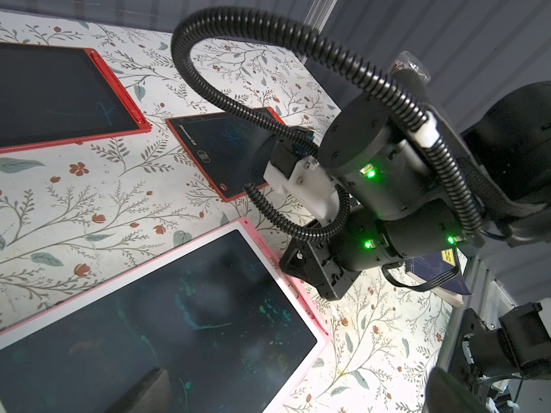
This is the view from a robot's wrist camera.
> What is the fingertip distance to the red tablet seen at (7, 97)?
Options: 20.6 cm | 39.5 cm
39.5 cm
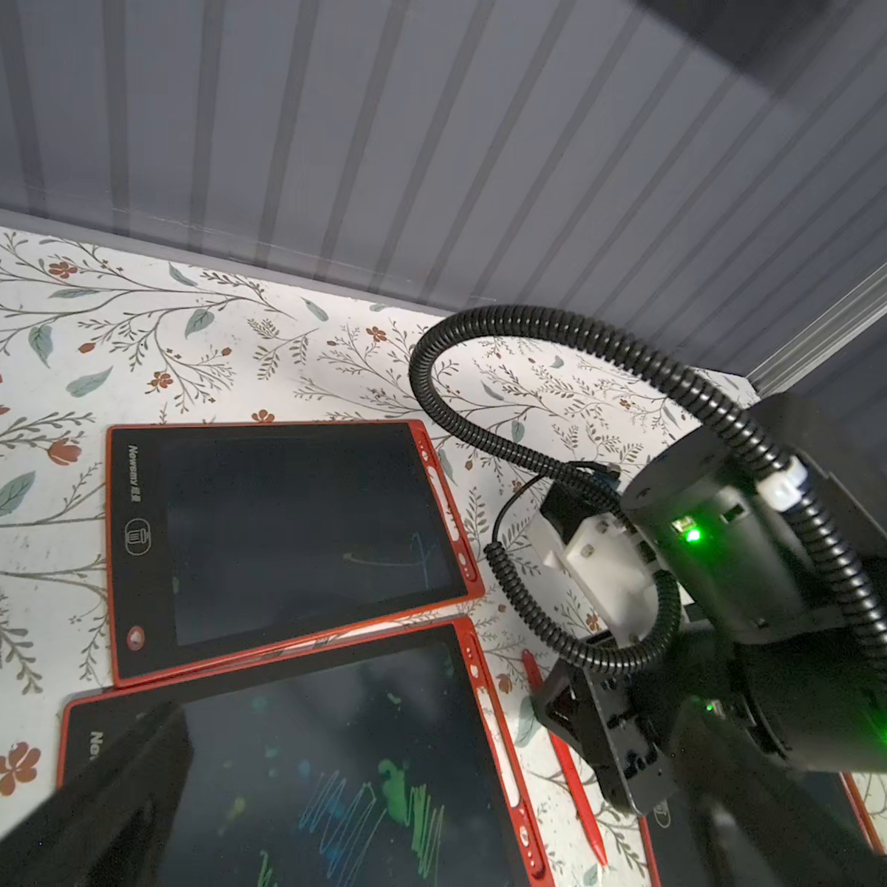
> What is the fingertip distance to the tablet seen at (287, 534)?
Options: 13.7 cm | 39.7 cm | 23.4 cm | 67.6 cm
23.4 cm
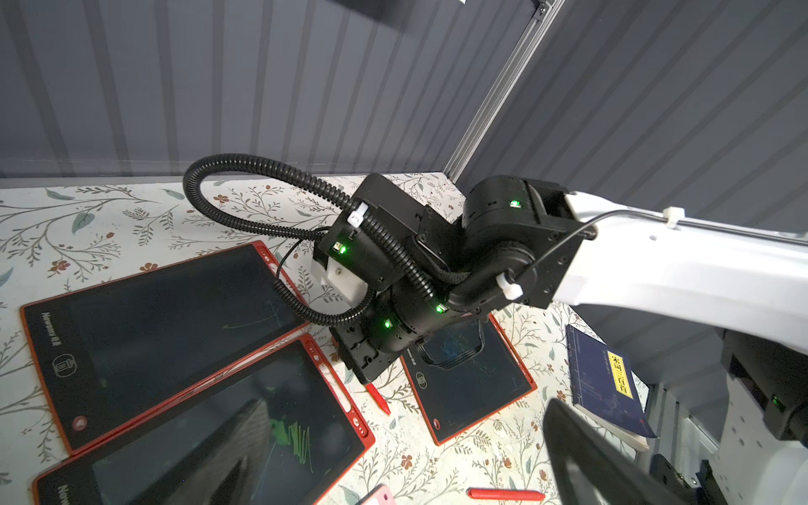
> What is the fingertip distance to the tablet seen at (130, 341)?
Options: 32.1 cm | 50.2 cm
32.1 cm
